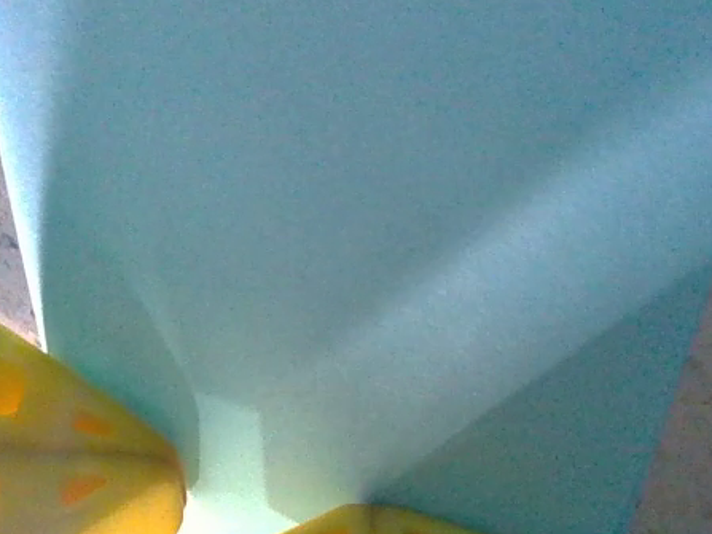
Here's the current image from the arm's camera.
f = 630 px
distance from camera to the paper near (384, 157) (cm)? About 6.9 centimetres.
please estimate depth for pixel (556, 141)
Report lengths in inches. About 2.3 inches.
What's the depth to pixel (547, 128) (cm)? About 5.9 centimetres.
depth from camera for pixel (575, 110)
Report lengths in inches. About 2.2 inches.
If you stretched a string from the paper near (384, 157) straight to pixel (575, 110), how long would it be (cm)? About 2.1 centimetres.
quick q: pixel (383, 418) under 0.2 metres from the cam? Yep.
